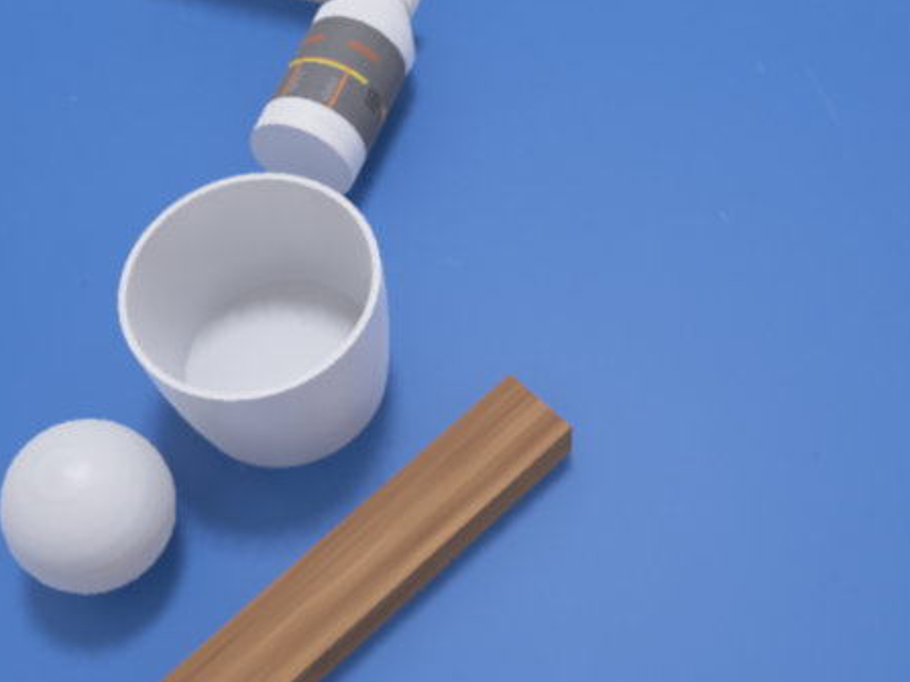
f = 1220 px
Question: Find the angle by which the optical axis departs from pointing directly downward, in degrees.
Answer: 30 deg

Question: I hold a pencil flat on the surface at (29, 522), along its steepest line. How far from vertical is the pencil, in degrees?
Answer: 52 deg

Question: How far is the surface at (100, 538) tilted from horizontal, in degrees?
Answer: 52 deg

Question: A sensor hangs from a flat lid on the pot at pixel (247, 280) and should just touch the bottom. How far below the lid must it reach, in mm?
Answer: 67 millimetres

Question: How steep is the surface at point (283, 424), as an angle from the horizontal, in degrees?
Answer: 87 deg

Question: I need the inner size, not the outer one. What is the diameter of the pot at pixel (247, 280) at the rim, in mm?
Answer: 96 millimetres

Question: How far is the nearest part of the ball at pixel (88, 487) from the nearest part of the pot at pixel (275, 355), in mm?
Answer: 17 millimetres

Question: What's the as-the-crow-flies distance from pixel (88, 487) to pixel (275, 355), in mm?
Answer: 113 millimetres

